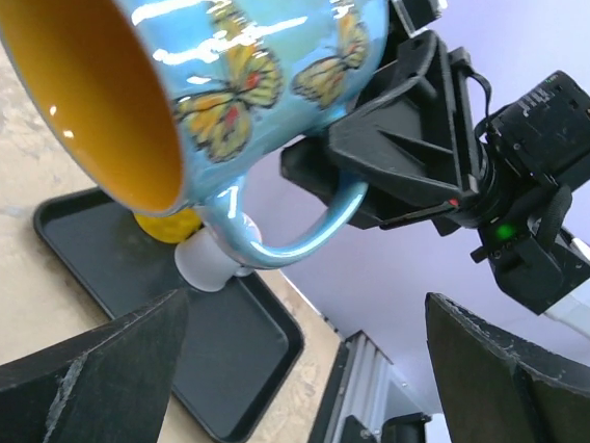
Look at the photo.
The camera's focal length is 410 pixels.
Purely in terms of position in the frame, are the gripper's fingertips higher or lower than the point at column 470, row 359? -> Higher
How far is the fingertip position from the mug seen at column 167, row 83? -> About 0.086 m
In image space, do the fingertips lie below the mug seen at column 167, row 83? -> Yes
